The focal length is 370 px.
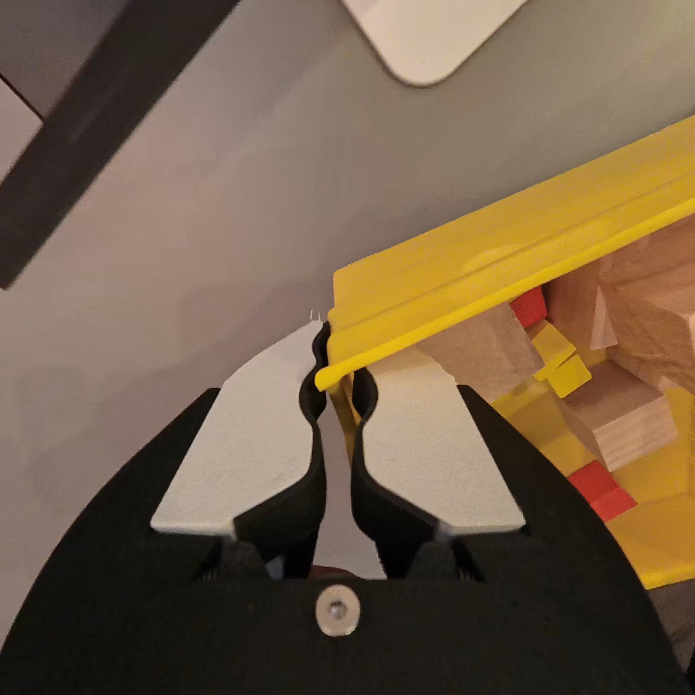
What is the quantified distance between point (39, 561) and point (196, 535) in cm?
51.6

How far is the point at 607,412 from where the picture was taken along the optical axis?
0.647 ft

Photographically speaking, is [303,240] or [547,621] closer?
[547,621]

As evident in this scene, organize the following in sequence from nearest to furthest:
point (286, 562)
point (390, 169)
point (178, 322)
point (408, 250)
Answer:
1. point (408, 250)
2. point (390, 169)
3. point (178, 322)
4. point (286, 562)

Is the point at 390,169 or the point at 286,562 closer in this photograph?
the point at 390,169

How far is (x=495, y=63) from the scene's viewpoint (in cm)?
24.9

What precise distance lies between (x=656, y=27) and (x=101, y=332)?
0.45 metres

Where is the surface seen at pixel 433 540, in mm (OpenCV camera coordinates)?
(15, 33, 63)

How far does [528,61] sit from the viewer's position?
249 millimetres

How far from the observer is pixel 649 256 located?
138 mm

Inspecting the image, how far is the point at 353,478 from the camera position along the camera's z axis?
0.08 metres

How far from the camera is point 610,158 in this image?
0.523ft

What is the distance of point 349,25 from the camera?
243mm

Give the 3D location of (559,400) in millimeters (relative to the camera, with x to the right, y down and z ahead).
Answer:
(120, 30, 214)

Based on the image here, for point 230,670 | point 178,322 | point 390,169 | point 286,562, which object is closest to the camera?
point 230,670

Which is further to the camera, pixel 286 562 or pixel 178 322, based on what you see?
pixel 286 562

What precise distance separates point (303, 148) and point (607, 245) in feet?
0.76

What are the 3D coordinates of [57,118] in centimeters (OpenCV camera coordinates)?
(-20.6, -16.2, 26.2)

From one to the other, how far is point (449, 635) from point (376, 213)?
271 mm

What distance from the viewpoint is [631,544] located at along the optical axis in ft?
0.85

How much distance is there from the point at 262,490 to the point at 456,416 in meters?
0.04

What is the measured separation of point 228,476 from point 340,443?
0.28 meters

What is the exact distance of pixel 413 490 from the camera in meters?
0.07
